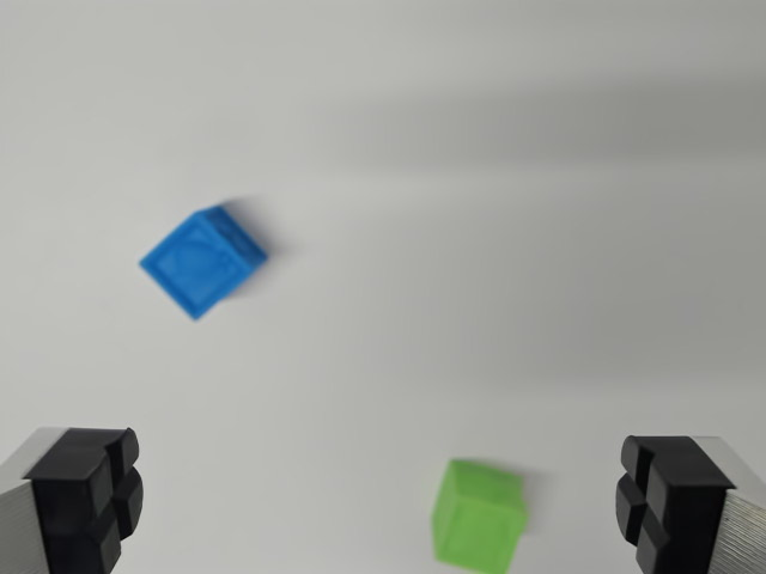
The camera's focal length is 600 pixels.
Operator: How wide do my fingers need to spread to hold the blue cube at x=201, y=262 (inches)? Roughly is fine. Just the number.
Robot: 3
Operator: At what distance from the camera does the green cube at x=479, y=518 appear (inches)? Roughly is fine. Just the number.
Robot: 17
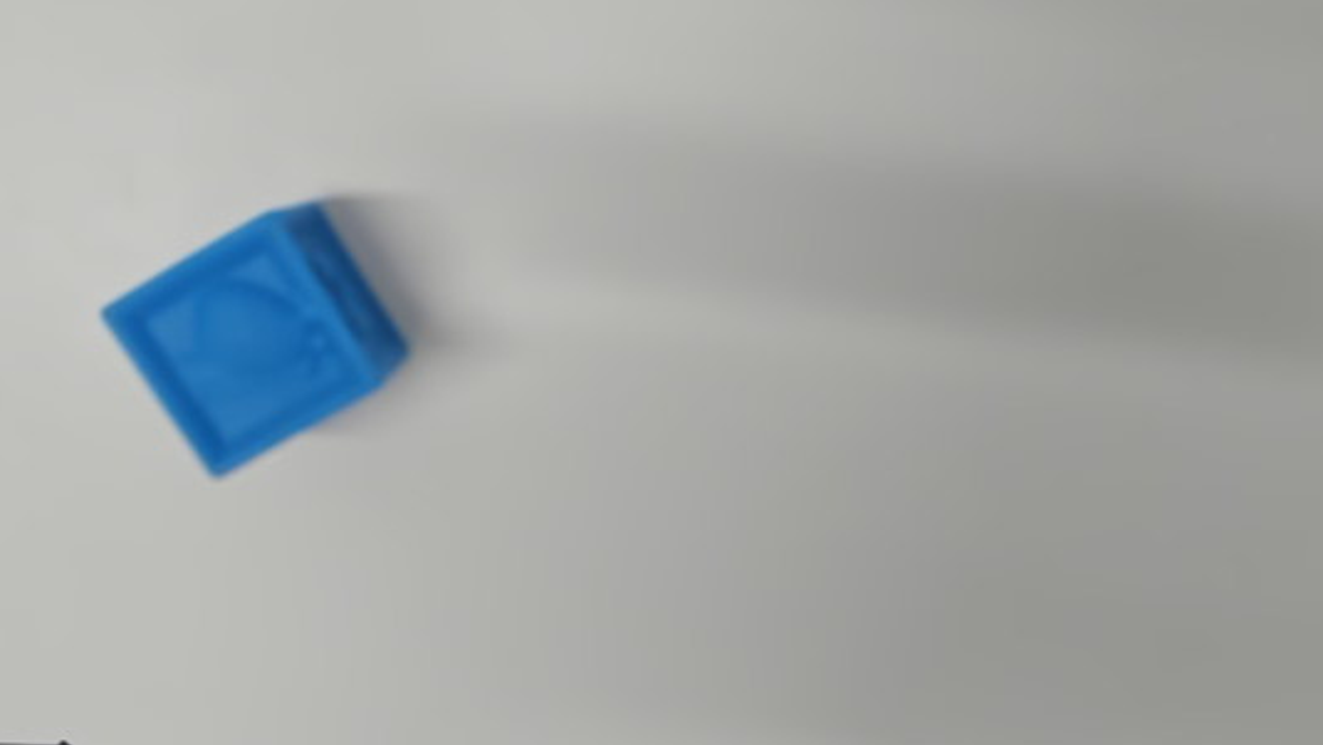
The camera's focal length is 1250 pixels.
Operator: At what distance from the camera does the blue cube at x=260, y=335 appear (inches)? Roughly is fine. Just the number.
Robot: 13
